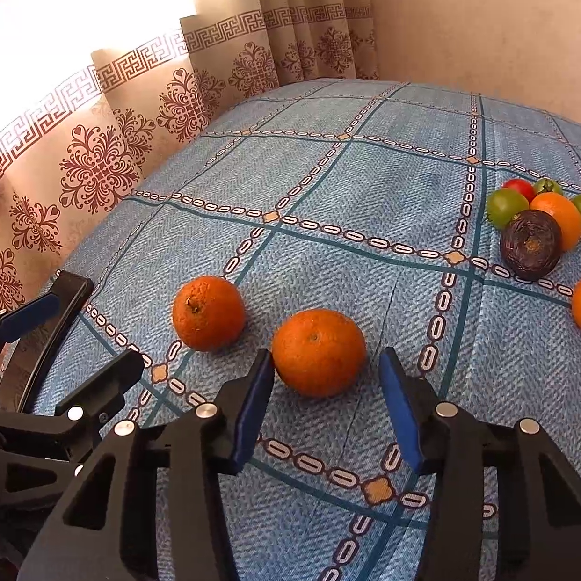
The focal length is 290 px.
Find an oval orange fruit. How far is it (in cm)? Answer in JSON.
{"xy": [317, 347], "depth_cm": 10.9}
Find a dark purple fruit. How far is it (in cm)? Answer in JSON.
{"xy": [530, 240], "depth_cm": 13.2}
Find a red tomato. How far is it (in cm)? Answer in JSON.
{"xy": [522, 187], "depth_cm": 16.0}
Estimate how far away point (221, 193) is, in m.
0.232
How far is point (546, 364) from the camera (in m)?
0.110
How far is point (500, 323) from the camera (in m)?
0.128
